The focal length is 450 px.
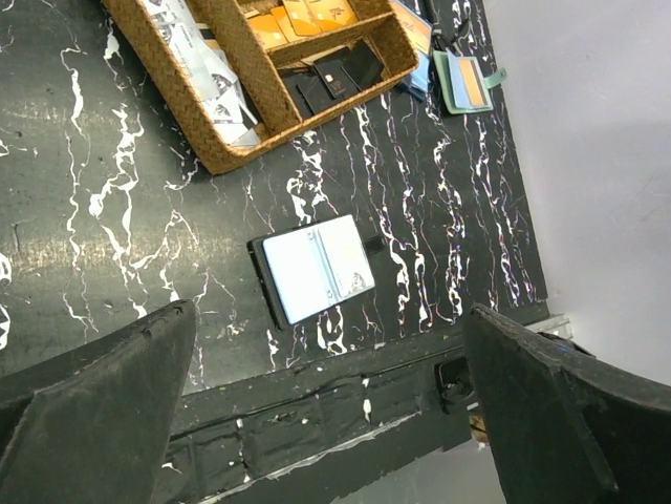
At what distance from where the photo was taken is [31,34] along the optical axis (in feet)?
1.317

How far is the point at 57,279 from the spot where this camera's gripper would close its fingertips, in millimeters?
326

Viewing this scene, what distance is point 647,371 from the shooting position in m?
0.758

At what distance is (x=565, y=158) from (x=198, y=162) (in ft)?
2.225

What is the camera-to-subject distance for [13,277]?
36.0 cm

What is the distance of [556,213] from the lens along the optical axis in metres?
0.856

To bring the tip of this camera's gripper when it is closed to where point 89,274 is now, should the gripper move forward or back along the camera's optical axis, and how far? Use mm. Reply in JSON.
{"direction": "forward", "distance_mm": 245}

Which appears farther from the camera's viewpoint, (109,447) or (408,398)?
(408,398)

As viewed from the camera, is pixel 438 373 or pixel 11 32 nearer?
pixel 11 32

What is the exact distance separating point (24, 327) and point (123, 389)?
1.088 feet

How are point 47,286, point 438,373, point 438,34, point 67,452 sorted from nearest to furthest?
1. point 67,452
2. point 47,286
3. point 438,373
4. point 438,34

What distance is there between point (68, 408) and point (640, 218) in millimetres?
873

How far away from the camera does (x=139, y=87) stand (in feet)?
1.484

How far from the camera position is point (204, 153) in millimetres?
455

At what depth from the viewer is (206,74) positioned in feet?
1.602

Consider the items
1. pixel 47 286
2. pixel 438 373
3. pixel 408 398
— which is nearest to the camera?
pixel 47 286

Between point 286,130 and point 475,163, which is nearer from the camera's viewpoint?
point 286,130

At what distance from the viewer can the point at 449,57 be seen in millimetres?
757

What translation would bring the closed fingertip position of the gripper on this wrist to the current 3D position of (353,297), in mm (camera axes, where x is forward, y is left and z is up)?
(417, -26, -38)

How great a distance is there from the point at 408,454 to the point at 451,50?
66.0cm

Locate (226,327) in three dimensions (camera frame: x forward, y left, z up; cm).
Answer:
(46.1, 11.0, -7.6)

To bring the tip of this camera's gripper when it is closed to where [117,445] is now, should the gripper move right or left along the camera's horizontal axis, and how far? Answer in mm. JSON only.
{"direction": "left", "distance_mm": 44}

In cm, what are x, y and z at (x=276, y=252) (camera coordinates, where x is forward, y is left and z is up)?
(50.3, 6.5, -0.1)

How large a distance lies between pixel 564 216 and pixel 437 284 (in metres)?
0.349

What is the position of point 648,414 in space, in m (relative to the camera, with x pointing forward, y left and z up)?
(0.062, -0.044, -0.023)

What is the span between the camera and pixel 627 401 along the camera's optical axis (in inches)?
2.69

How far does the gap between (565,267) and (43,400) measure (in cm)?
91.7
